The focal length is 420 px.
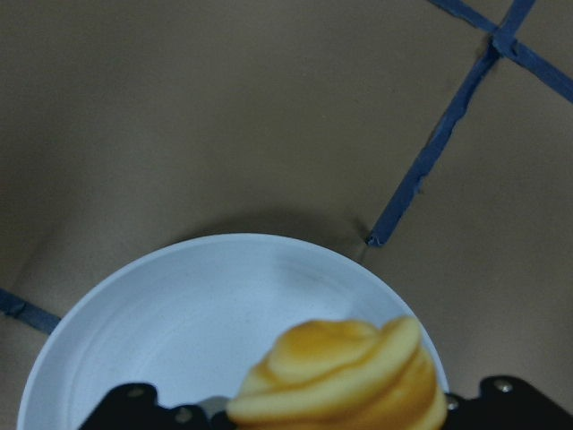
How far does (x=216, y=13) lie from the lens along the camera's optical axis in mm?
200

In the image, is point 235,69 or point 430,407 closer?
point 430,407

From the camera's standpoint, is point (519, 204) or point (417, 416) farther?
point (519, 204)

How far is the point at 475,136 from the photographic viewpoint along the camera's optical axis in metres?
0.217

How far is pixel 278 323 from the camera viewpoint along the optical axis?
0.211 metres

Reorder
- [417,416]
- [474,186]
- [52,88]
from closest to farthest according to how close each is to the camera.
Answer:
[417,416] < [52,88] < [474,186]

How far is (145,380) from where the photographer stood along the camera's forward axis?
206 millimetres

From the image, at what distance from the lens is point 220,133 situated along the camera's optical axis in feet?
0.671

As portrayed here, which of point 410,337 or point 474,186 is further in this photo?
point 474,186

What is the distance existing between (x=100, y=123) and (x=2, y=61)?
0.171 ft

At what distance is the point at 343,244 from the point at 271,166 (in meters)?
0.054

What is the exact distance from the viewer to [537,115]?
0.718 feet

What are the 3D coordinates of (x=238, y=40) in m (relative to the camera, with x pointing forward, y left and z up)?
(0.202, 0.024, 0.084)

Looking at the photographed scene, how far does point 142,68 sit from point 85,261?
97mm

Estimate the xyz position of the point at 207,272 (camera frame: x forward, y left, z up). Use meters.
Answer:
(0.199, 0.039, -0.028)

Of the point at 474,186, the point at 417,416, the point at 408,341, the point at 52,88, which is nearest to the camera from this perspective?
the point at 417,416

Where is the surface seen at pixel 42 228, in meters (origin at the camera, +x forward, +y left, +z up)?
(0.201, 0.119, -0.007)

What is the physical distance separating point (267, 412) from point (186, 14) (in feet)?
0.581

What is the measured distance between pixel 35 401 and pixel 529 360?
0.250 metres

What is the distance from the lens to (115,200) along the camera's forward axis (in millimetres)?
203

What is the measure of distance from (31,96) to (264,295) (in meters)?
0.146

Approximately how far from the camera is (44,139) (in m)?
0.197

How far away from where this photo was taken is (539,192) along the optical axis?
223mm
